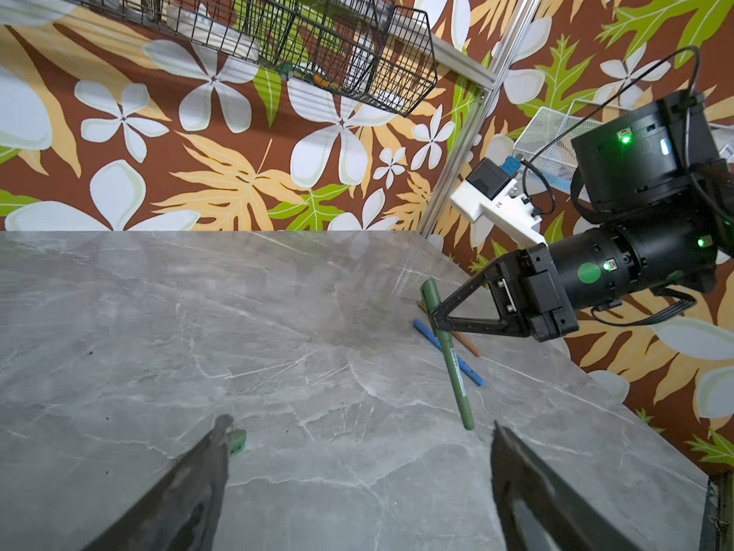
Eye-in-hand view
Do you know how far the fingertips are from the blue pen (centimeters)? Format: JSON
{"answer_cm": 44}
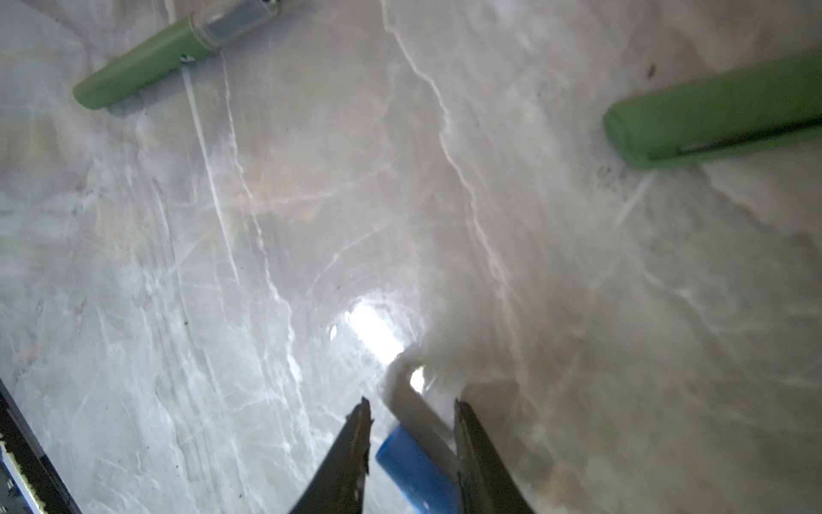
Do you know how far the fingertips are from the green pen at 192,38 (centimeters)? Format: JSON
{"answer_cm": 15}
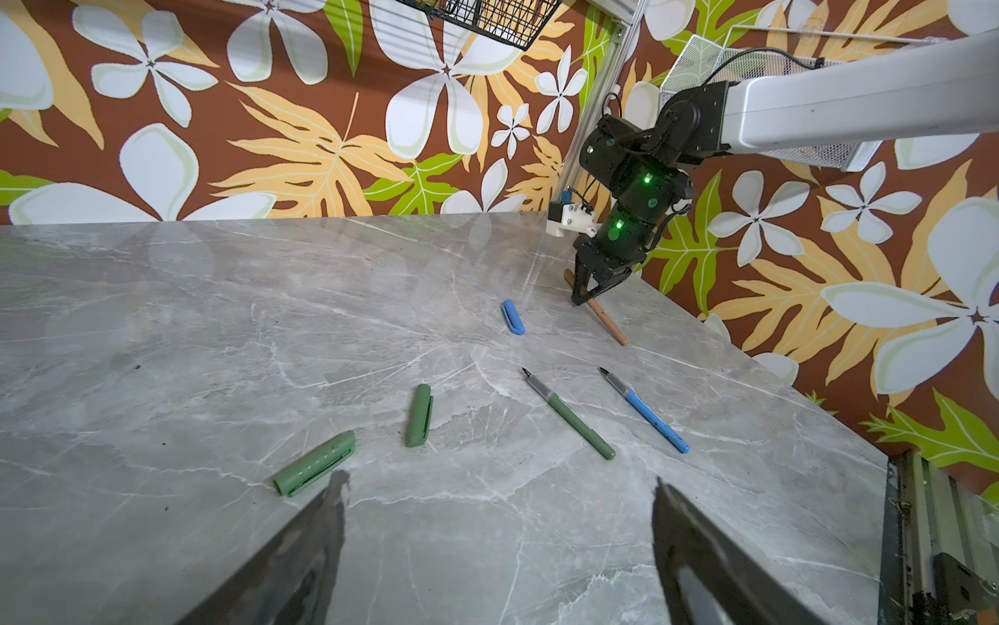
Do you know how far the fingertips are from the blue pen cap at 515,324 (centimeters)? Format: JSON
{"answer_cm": 36}
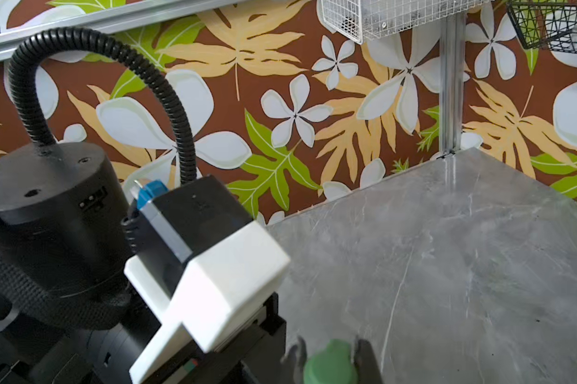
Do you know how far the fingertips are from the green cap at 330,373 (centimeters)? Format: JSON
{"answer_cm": 2}
